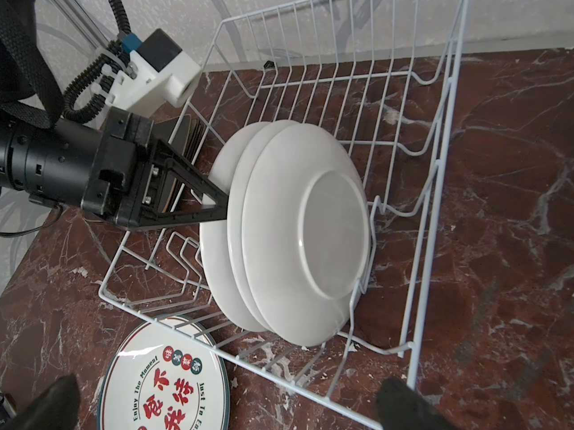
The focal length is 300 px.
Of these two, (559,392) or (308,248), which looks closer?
(308,248)

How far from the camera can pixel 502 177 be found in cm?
38.8

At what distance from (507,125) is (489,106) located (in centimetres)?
3.3

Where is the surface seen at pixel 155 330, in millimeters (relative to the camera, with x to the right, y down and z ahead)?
(-186, 153, 395)

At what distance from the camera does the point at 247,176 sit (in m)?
0.247

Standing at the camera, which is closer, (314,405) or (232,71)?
(314,405)

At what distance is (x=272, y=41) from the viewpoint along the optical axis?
1.924 ft

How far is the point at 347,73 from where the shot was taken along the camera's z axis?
522 mm

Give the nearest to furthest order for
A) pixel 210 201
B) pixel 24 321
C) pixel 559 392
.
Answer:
pixel 210 201 → pixel 559 392 → pixel 24 321

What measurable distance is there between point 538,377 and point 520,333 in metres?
0.034

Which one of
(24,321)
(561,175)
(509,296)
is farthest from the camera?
(24,321)

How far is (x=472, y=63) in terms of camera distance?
462 mm

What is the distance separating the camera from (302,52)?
58.1 centimetres

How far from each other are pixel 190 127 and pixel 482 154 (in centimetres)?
42.4

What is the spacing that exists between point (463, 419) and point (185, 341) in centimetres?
30.2

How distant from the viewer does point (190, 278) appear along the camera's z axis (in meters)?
0.439

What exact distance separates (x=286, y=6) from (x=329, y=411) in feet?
1.776

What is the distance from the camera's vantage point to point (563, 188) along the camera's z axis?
368 millimetres

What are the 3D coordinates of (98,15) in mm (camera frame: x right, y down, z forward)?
(-450, -449, 649)

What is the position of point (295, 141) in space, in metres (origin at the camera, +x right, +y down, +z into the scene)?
(0.004, -0.060, 0.274)

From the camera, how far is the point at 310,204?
0.889ft

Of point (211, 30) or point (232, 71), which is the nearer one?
point (232, 71)

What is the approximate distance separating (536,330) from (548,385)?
4.1cm
